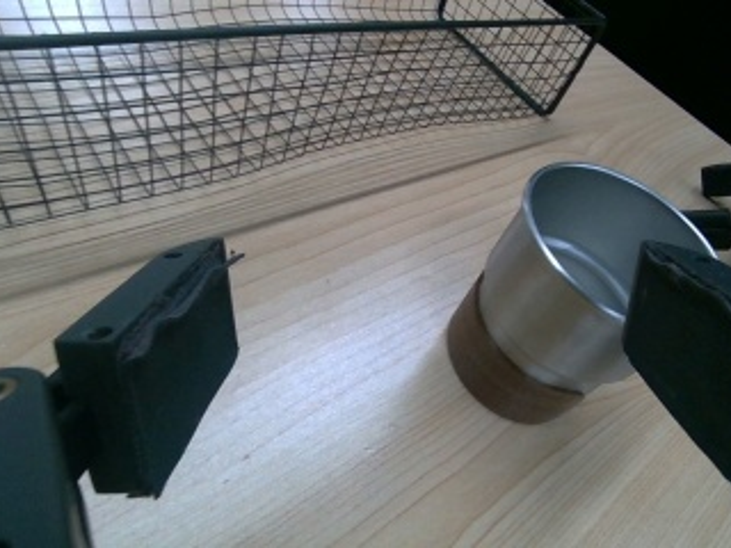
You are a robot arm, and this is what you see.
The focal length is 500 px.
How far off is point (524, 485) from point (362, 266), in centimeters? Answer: roughly 11.9 centimeters
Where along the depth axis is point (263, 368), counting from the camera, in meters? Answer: roughly 0.197 meters
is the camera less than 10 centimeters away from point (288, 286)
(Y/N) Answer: N
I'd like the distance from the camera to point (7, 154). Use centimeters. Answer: roughly 23.1 centimeters
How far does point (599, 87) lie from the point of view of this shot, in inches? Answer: roughly 17.0 inches
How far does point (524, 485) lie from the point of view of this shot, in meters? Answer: roughly 0.192 meters
